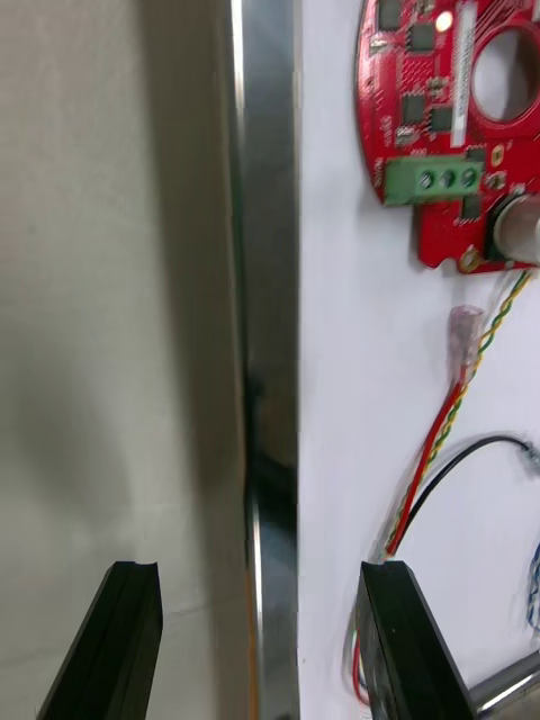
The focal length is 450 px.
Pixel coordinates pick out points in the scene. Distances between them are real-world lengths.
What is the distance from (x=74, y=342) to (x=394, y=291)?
0.273 ft

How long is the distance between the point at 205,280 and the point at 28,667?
11.3 cm

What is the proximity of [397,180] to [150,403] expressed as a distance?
8.1 centimetres

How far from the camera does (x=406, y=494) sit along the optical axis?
0.15 m

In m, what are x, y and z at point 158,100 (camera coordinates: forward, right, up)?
(0.085, -0.020, 0.050)

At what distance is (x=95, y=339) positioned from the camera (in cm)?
9.6

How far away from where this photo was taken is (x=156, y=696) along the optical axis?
141 millimetres

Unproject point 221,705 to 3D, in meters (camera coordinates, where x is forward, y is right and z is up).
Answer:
(0.155, -0.014, -0.123)

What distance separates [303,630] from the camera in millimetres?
159

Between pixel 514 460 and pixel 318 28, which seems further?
pixel 514 460

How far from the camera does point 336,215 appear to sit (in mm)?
108

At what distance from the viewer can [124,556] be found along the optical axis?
4.65 inches

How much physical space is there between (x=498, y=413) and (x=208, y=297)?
0.12m

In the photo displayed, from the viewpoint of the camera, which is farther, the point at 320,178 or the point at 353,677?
the point at 353,677

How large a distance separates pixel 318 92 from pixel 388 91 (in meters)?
0.02

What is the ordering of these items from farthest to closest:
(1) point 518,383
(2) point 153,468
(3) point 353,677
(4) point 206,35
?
(3) point 353,677
(1) point 518,383
(2) point 153,468
(4) point 206,35

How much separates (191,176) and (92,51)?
27 millimetres

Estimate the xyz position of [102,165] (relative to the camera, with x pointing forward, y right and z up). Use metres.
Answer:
(0.086, -0.031, 0.038)

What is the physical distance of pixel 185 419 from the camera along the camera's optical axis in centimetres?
11.1

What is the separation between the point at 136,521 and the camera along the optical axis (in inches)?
4.56

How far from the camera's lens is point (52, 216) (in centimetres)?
8.5

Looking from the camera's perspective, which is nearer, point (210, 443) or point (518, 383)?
point (210, 443)

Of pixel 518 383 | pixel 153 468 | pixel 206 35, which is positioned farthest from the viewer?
pixel 518 383
